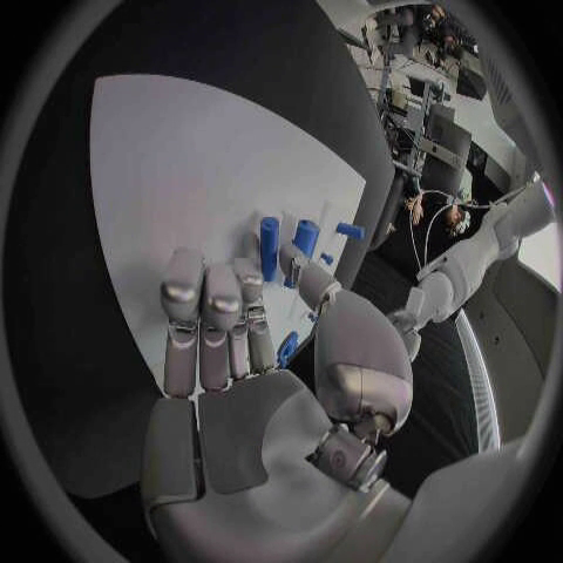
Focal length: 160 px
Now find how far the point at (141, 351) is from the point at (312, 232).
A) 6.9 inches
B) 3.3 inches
A)

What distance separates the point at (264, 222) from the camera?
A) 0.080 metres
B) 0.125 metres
B)

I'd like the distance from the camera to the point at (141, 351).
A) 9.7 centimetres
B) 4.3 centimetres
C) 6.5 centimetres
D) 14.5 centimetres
A)

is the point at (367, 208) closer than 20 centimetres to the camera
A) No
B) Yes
A)

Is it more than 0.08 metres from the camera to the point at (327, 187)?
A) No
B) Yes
B)

